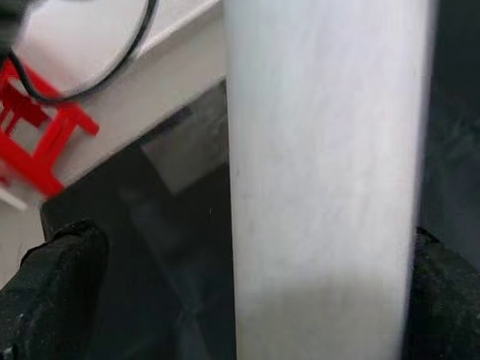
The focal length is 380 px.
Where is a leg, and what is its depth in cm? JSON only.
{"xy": [324, 208], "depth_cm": 6.2}
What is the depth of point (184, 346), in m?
0.232
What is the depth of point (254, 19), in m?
0.064
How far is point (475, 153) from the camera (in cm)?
21.5
